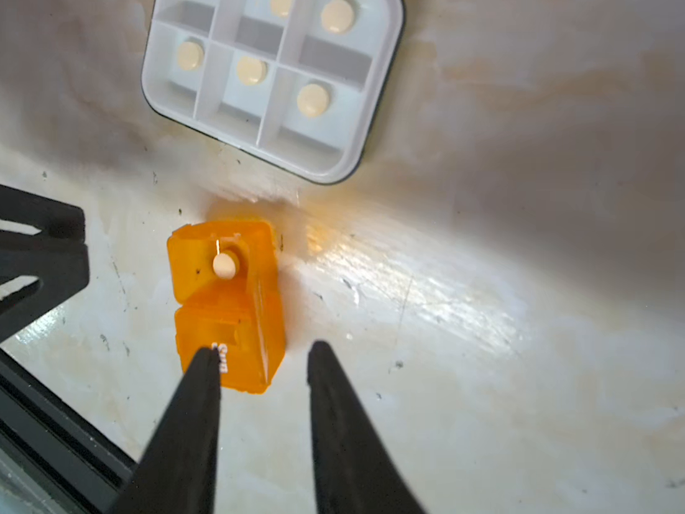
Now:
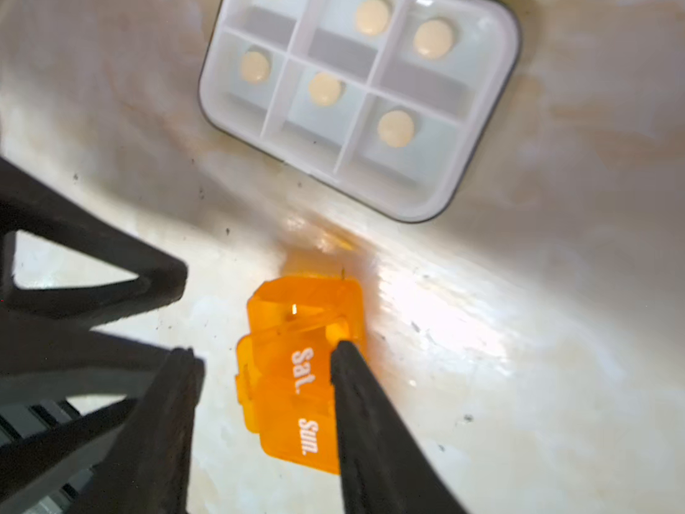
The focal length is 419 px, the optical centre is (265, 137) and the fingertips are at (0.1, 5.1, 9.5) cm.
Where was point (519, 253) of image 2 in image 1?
[428, 206]
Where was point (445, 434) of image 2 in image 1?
[380, 381]
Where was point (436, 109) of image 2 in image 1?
[344, 79]
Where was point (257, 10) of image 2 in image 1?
[188, 4]
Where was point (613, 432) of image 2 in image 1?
[522, 363]
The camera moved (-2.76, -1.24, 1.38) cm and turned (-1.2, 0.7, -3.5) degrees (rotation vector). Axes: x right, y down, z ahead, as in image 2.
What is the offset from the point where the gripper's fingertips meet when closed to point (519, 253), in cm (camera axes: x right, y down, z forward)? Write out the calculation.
Match in image 1: (428, 206)
Lens distortion: small
Without the rotation = (428, 206) rotated by (1.2, -0.7, 3.5) degrees = (417, 206)
Shift in x = 417 − 519 = -102 px
Pixels from centre = 417 − 265 = 152 px
Depth = (focal length × move right − pixels from centre × move ahead) ÷ shift = (419 × (-2.76) − 152 × 1.38) ÷ (-102) = (-1156.44 − 209.76) ÷ (-102) = -1366.2 ÷ (-102) = 13.4 cm
Right of the camera ≈ 8.1 cm
Down from the camera ≈ 3.5 cm
From the fingertips = (right, down, depth) − fingertips = (8.1, 3.5, 13.4) − (0.1, 5.1, 9.5) = (8.0, -1.6, 3.9) cm
Would closing now pinch that exact spot? no
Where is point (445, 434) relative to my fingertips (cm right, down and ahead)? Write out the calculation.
Match in image 1: (380, 381)
Lens distortion: small
Without the rotation = (380, 381) rotated by (1.2, -0.7, 3.5) degrees = (359, 375)
Shift in x = 359 − 445 = -86 px
Pixels from centre = 359 − 265 = 94 px
Depth = (focal length × move right − pixels from centre × move ahead) ÷ shift = (419 × (-2.76) − 94 × 1.38) ÷ (-86) = (-1156.44 − 129.72) ÷ (-86) = -1286.16 ÷ (-86) = 15.0 cm
Right of the camera ≈ 6.5 cm
Down from the camera ≈ 9.9 cm
From the fingertips = (right, down, depth) − fingertips = (6.5, 9.9, 15.0) − (0.1, 5.1, 9.5) = (6.4, 4.8, 5.5) cm
Would closing now pinch that exact spot? no
